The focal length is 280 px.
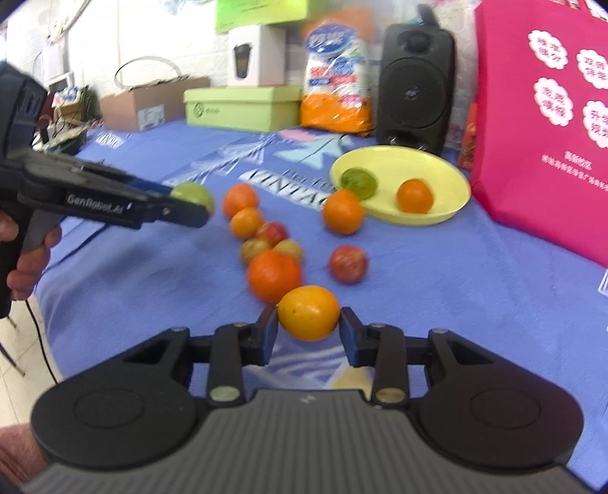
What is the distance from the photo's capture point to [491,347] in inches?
6.73

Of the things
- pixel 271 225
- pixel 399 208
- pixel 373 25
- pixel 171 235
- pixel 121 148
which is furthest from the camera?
pixel 121 148

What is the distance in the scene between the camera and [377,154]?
0.410m

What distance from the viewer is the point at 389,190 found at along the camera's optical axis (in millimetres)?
345

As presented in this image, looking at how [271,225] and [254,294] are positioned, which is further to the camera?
[271,225]

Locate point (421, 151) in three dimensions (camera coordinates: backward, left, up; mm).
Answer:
(-425, -189, 153)

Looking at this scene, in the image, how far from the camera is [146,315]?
0.193 meters

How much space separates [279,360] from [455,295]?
155 mm

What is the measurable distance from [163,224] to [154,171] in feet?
0.570

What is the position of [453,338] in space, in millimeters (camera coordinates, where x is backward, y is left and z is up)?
(-81, -48, -31)

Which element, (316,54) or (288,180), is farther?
(316,54)

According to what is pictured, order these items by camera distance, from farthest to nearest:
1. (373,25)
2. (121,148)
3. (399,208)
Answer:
(121,148), (373,25), (399,208)

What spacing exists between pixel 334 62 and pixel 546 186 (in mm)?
426

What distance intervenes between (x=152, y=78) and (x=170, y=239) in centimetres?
97.9

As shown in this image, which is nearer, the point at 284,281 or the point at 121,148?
the point at 284,281

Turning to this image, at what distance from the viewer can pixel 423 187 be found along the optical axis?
28.4 centimetres

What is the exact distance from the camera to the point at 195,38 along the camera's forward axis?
662 mm

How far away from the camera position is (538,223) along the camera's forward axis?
0.858ft

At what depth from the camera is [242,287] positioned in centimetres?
22.3

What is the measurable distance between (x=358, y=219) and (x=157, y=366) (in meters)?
0.233

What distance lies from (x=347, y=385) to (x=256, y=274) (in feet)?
0.318

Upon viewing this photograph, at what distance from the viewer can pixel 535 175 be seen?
0.257 meters

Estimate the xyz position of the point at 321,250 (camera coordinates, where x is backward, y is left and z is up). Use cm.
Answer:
(-26.3, -1.3, -0.6)
